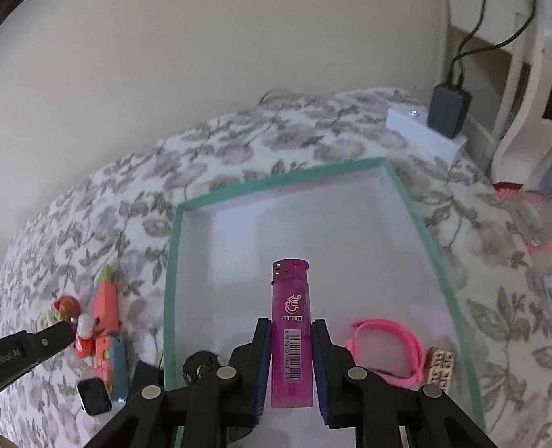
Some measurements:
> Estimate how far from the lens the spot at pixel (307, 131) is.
34 centimeters.
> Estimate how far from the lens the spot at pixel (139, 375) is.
15 centimeters.
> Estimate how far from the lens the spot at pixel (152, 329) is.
21 centimeters.
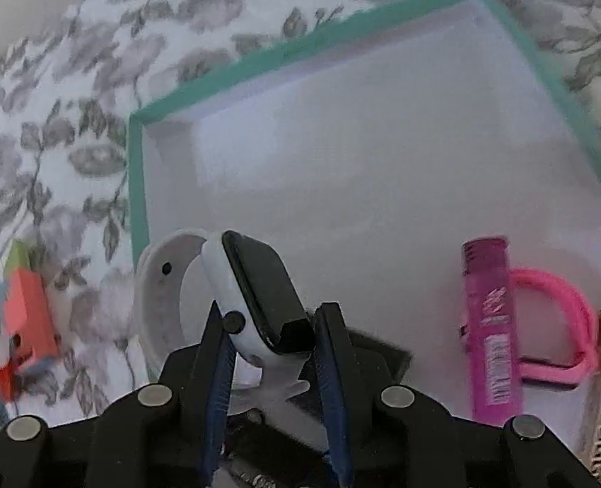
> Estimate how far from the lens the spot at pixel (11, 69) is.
37 centimeters.
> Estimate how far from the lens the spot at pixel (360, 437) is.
7 centimeters.
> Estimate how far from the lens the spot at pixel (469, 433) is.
8 centimeters.
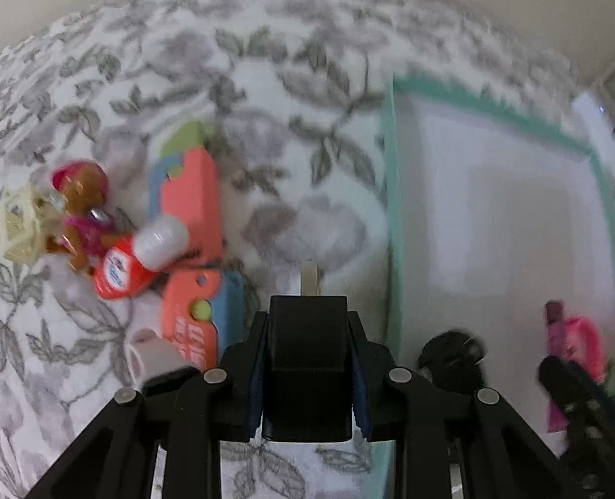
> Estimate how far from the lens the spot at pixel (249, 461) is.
13 centimeters.
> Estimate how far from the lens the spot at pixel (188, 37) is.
21 centimeters.
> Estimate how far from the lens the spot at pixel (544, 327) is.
15 centimeters.
